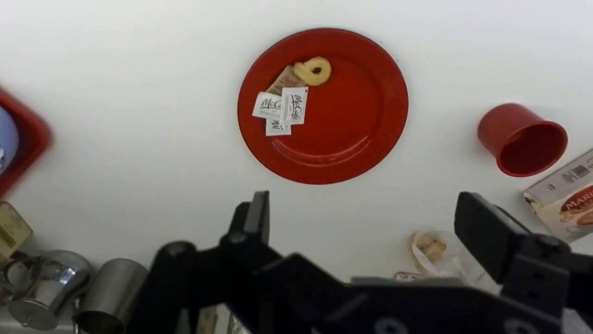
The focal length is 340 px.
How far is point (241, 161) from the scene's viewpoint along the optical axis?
1.980 ft

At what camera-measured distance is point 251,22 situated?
1.564ft

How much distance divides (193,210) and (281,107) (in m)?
0.286

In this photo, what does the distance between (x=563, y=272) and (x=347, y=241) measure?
62.6 centimetres

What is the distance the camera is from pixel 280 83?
0.515 metres

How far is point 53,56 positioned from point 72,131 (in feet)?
0.410

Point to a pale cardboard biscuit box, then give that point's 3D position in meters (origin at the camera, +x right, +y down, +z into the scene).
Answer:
(565, 199), at (0.454, 0.053, 0.574)

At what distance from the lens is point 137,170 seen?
619mm

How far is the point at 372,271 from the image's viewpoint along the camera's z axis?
755 mm

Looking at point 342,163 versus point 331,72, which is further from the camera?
point 342,163

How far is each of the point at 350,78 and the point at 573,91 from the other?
34.7 cm

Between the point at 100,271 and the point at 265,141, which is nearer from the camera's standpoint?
the point at 265,141

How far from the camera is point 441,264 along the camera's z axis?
0.687m

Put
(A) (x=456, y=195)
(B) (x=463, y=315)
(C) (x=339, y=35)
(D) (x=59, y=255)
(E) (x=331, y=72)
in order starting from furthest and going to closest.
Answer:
1. (D) (x=59, y=255)
2. (A) (x=456, y=195)
3. (E) (x=331, y=72)
4. (C) (x=339, y=35)
5. (B) (x=463, y=315)

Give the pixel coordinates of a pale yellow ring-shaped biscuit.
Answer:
(305, 73)

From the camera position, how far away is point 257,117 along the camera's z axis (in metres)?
0.541

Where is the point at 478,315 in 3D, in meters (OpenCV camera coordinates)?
(0.045, 0.037, 0.085)

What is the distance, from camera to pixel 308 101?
536 mm

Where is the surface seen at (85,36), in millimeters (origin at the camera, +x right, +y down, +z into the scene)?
(-306, -189, 493)
